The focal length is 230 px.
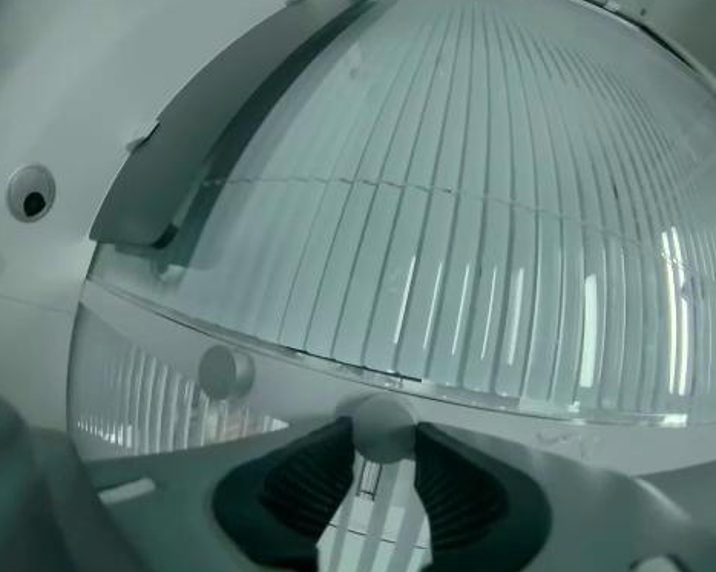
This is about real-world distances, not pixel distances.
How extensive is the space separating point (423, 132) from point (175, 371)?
0.28 metres

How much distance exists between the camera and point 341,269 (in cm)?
15.6

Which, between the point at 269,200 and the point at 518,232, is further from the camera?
the point at 269,200

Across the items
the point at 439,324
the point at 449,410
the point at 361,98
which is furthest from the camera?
the point at 361,98

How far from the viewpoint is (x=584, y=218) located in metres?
0.13

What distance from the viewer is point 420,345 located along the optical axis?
13.3 cm

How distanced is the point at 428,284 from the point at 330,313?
0.07m

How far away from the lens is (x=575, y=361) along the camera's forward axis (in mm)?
107

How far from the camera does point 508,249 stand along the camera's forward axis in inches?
5.51

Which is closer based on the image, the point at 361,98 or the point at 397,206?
the point at 397,206

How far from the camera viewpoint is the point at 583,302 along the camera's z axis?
11.7 centimetres

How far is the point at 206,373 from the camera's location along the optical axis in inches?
4.59

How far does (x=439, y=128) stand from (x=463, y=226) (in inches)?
4.28

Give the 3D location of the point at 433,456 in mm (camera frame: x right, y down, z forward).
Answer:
(29, 69, 76)

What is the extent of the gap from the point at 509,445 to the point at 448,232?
139mm

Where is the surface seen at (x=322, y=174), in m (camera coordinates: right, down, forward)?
(-0.030, -0.093, 0.186)

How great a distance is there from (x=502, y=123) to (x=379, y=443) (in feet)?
0.93

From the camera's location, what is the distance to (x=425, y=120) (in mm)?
190

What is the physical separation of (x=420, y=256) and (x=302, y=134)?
0.17 m

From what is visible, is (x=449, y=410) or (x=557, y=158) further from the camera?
(x=557, y=158)

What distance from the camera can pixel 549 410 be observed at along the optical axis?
0.330 feet

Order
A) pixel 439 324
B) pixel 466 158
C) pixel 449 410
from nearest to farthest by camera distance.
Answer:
pixel 449 410
pixel 439 324
pixel 466 158

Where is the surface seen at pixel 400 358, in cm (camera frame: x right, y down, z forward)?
(2.5, 4.3, 13.2)
